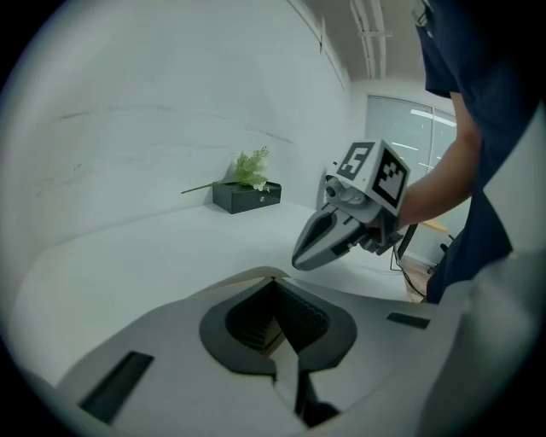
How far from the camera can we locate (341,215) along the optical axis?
0.161 meters

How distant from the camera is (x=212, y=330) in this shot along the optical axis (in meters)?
0.038

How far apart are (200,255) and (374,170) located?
289mm

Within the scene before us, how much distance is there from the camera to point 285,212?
45.7 cm

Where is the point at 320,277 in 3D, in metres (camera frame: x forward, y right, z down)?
(0.208, 0.084, 0.109)

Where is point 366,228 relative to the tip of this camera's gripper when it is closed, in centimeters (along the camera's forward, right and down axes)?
(2.0, 10.0, -4.0)

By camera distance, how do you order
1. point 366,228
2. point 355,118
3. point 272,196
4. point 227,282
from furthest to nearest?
point 355,118 > point 272,196 > point 227,282 > point 366,228

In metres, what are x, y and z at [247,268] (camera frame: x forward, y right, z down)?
(0.213, -0.044, 0.090)

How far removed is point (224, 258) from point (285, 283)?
6.51 inches

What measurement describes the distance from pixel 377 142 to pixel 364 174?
39 mm

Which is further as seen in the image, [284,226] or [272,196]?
[272,196]

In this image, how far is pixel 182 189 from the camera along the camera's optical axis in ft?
1.197

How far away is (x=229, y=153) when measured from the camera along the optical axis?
0.443m

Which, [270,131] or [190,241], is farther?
[270,131]

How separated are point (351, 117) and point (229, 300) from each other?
90.72 inches

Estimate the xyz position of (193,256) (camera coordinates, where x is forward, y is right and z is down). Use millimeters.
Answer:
(215, -150, 75)

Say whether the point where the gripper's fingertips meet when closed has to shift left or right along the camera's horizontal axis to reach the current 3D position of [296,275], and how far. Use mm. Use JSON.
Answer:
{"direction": "right", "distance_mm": 33}

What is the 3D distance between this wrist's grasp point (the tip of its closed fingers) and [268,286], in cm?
1.7

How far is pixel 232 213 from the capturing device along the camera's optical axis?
15.47 inches

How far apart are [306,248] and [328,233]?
0.036m

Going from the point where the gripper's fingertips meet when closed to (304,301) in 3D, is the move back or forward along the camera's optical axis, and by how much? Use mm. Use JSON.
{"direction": "back", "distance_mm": 43}

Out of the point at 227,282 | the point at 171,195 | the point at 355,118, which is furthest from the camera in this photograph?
the point at 355,118

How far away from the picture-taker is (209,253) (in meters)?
0.228

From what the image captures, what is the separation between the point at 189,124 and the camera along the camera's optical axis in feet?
0.976

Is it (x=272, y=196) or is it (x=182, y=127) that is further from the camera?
(x=272, y=196)

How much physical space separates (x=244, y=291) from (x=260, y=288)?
0.042 feet

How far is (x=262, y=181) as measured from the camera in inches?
16.72
